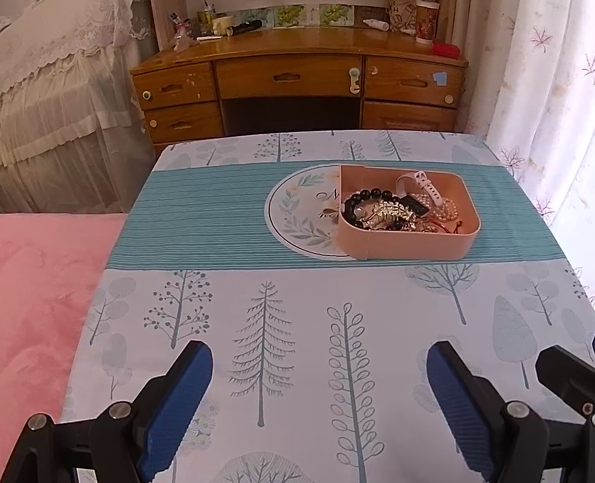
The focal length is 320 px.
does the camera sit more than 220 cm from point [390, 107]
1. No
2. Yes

1.

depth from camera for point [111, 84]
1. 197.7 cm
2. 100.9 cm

2.

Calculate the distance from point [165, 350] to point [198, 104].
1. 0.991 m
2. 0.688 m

1.

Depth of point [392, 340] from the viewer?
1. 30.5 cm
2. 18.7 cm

1.

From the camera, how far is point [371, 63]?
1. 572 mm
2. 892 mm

2.

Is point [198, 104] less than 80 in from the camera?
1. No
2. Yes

2.

